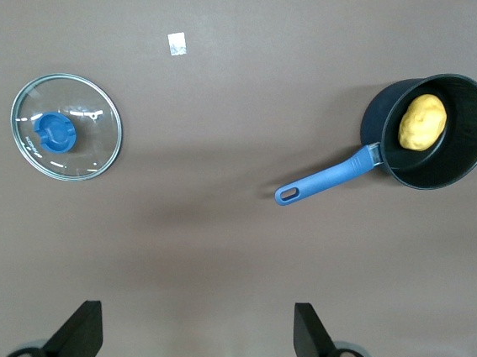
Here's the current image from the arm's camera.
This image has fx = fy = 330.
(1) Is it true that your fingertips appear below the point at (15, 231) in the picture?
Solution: Yes.
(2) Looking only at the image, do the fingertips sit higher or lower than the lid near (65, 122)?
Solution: The fingertips are lower in the image.
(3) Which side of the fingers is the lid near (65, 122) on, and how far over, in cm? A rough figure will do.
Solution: It comes to 22 centimetres left.
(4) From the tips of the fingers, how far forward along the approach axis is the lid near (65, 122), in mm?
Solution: Still 319 millimetres.
